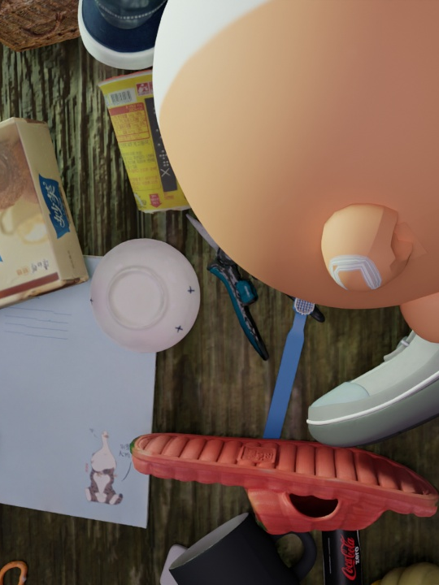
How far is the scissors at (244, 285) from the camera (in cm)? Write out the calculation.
Edge pixels: (185, 211), (324, 320)
Physical size across the view ≈ 15.3 cm
Size in the image = √((324 − 185)² + (320 − 211)²) = 177 px
Focal length ≈ 750 px
Depth = focal length × physical size / size in the image = 750 × 15.3 / 177 = 64.8 cm
